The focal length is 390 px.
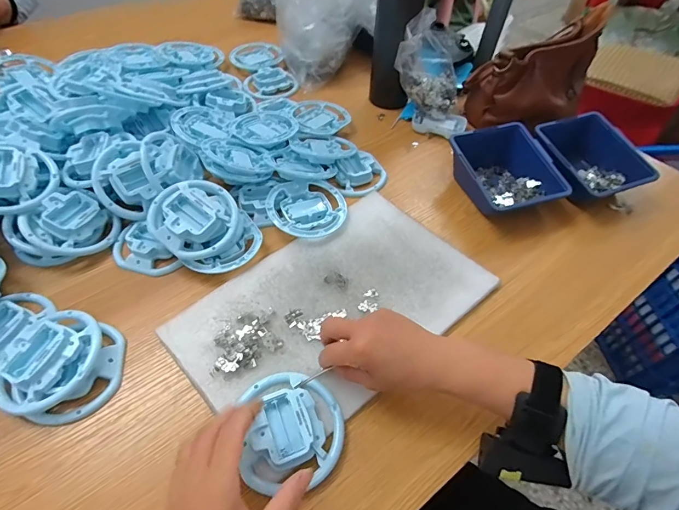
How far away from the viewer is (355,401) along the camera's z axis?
38.2 centimetres

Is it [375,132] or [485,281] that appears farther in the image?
[375,132]

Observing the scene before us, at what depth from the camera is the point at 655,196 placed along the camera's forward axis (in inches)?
22.62

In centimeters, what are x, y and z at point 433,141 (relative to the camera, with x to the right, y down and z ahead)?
(15.6, -18.7, 64.9)

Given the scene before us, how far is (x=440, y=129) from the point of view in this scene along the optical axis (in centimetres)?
64.8

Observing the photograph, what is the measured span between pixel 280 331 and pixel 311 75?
0.534 m

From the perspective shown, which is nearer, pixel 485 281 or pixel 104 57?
pixel 485 281

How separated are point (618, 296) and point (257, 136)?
1.732 ft

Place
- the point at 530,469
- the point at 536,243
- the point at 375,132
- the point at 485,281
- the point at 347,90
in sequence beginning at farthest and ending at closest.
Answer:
the point at 347,90 → the point at 375,132 → the point at 536,243 → the point at 485,281 → the point at 530,469

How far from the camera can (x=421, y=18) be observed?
58.4cm

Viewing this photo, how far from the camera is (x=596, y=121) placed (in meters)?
0.579

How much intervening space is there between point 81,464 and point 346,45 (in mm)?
749

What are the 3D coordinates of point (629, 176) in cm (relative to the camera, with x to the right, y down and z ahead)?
(41.1, -11.1, 56.1)

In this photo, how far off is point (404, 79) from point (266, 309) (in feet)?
1.461

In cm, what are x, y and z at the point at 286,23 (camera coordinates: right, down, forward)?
(-9.7, -42.5, 71.8)

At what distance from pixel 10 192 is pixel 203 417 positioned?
35.3cm

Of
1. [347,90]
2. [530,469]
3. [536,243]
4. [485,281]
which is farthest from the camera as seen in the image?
[347,90]

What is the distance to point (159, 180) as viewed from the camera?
491 millimetres

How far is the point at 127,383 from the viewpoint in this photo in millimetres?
389

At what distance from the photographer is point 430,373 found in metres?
0.327

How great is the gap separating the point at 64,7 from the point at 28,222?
2.903ft

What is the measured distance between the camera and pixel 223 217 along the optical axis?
46.8 cm

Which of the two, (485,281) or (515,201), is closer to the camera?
(485,281)
